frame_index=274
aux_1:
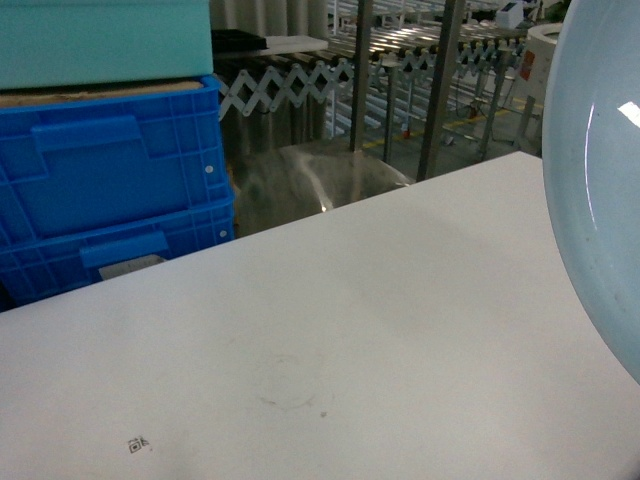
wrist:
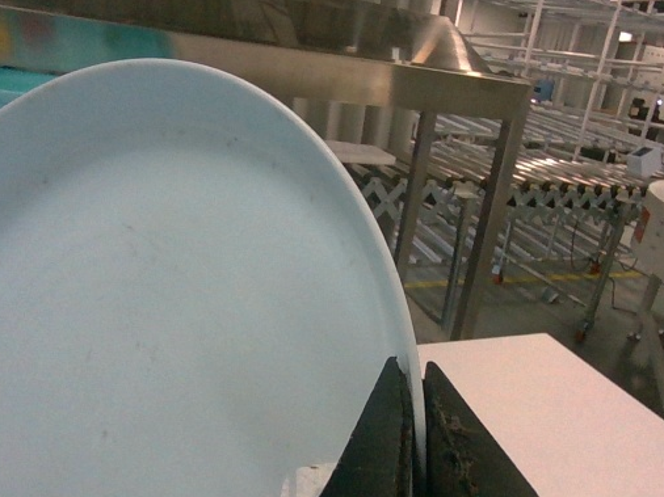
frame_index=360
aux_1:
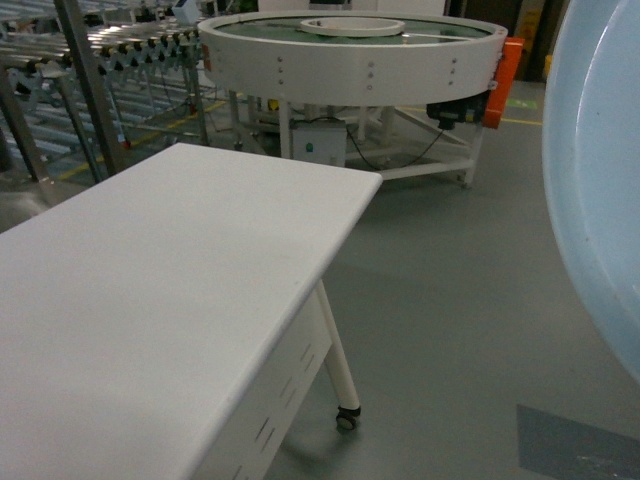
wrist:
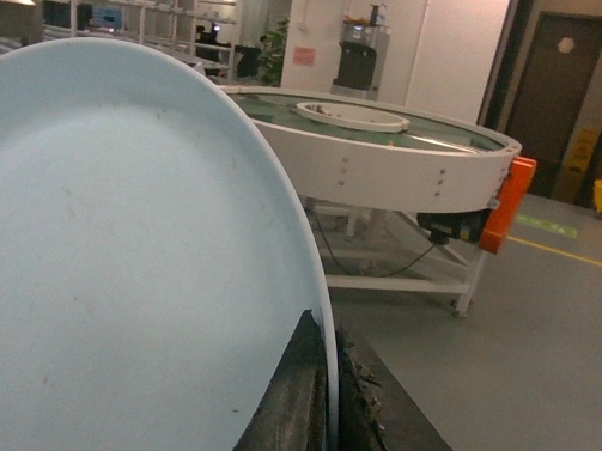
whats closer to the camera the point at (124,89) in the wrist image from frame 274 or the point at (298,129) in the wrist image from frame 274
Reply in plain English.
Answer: The point at (298,129) in the wrist image from frame 274 is closest.
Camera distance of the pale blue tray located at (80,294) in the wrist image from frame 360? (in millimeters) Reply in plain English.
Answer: Estimated at 132 mm.
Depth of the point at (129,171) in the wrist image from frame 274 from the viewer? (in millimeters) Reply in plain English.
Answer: 149 mm from the camera.
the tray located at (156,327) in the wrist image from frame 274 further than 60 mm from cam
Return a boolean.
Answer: True
